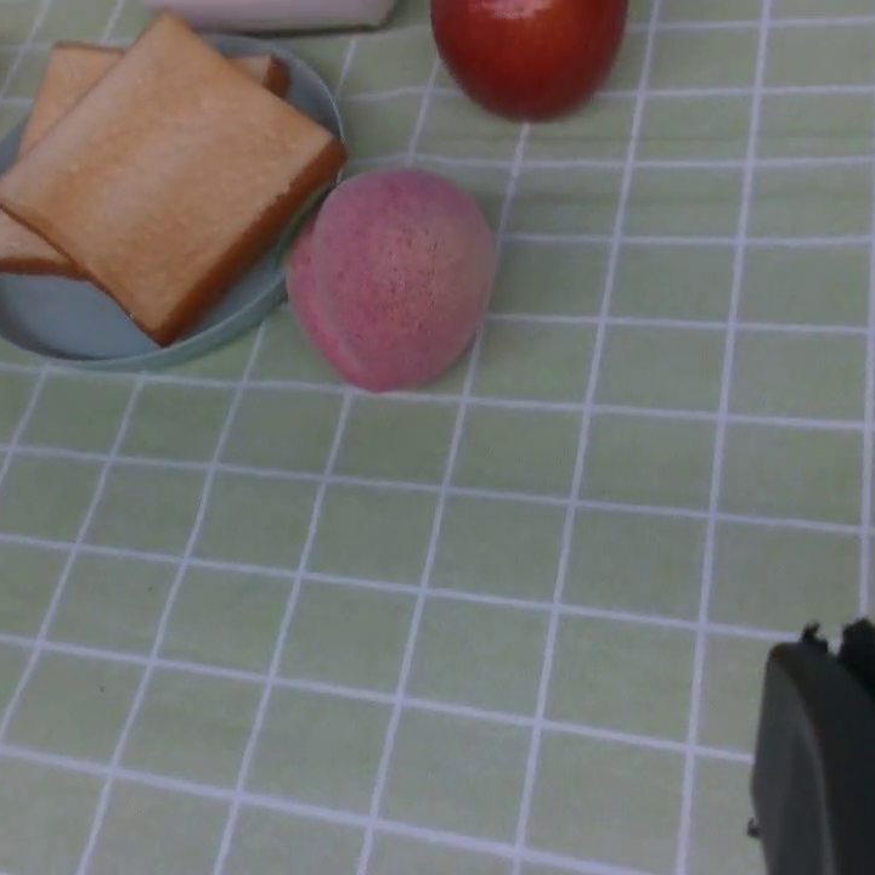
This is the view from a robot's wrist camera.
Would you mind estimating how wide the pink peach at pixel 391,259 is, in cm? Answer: around 7.8 centimeters
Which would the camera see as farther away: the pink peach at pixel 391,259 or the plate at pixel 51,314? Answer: the plate
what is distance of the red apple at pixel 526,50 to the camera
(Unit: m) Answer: around 0.434 meters
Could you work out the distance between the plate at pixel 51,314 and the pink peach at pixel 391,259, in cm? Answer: around 19.1 centimeters
